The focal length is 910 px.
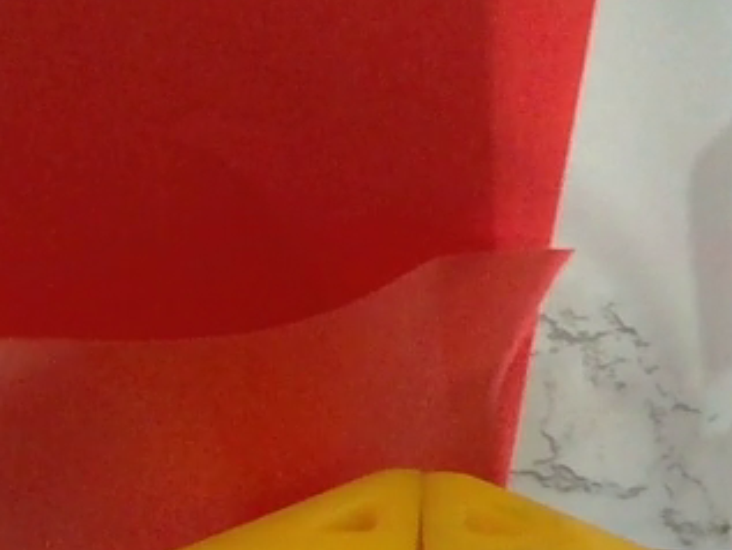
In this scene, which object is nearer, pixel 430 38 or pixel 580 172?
pixel 430 38

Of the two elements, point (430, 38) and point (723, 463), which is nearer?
point (430, 38)

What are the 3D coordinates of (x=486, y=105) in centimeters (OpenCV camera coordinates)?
(1.4, -2.0, 10.5)

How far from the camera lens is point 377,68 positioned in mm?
94

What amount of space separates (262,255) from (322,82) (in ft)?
0.060

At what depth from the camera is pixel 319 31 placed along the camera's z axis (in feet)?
0.291

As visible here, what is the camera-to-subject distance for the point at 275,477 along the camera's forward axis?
0.312 ft

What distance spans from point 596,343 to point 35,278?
84mm

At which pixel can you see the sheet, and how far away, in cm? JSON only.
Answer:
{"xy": [208, 405], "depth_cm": 8.9}

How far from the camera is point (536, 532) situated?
7.6 cm

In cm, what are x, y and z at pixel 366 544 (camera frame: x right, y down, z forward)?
(0.0, 2.2, 7.4)

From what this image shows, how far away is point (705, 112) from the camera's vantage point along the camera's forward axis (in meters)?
0.138

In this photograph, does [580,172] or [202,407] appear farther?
[580,172]

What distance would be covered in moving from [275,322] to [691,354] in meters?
0.088

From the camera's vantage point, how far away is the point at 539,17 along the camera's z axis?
10.8 centimetres

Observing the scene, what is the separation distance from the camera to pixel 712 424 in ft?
0.538

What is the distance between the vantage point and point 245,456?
9.2 cm

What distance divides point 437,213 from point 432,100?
0.013 metres
